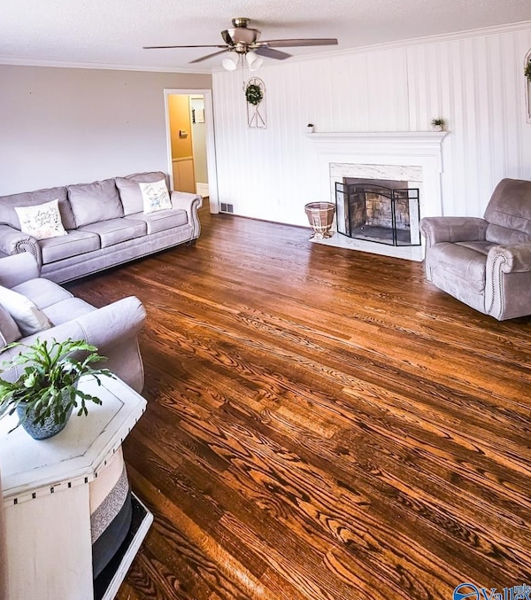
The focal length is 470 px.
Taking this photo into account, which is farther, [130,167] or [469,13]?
[130,167]

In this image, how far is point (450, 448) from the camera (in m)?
2.35

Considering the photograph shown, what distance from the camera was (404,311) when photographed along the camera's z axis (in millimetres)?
4000

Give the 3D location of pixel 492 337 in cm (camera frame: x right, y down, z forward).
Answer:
(170, 28, 347)

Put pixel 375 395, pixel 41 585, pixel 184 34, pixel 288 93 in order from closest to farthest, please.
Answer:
1. pixel 41 585
2. pixel 375 395
3. pixel 184 34
4. pixel 288 93

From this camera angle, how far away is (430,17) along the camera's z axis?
4.05m

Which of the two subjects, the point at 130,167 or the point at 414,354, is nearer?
the point at 414,354

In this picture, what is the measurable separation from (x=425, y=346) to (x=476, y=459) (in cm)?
122

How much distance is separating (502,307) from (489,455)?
1603 mm

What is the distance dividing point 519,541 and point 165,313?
3.14m

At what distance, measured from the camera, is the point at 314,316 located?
3.99 meters

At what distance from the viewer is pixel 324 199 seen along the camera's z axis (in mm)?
6660

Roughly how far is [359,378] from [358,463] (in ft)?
2.64

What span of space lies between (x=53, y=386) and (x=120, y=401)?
12.9 inches

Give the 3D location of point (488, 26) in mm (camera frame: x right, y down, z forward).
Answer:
(2176, -2663, 4516)

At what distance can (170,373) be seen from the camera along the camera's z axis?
3156mm

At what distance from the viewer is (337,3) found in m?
3.46

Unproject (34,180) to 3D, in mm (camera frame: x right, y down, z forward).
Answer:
(-2843, -1469, 5775)

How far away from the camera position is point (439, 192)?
537cm

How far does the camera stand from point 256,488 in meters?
2.15

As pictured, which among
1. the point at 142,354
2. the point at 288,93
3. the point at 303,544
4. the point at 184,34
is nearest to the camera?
the point at 303,544

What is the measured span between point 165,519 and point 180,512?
69mm

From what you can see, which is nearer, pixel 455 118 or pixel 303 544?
pixel 303 544
